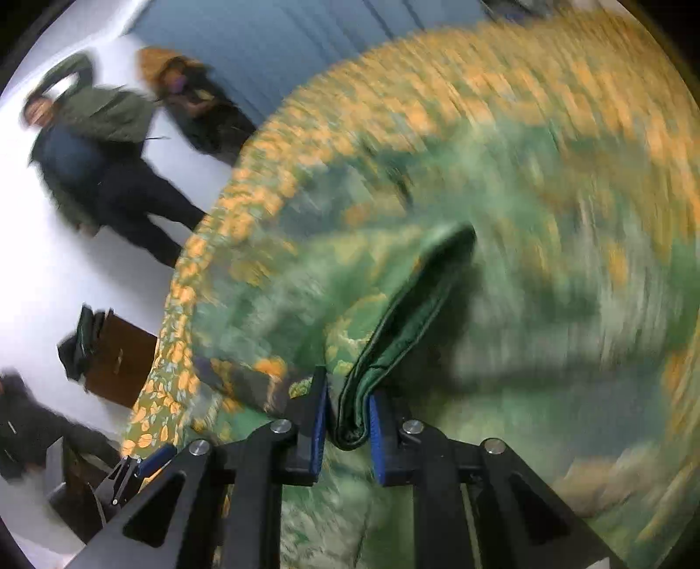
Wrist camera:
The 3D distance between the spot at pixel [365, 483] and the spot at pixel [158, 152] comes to 224.5cm.
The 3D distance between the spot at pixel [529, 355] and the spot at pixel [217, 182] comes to 239.5cm.
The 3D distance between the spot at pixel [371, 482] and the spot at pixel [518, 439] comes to 8.4cm.
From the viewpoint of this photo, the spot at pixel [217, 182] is 193.3cm away.
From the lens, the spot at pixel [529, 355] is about 12.1cm away.
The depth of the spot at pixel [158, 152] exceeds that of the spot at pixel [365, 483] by 127.4cm.
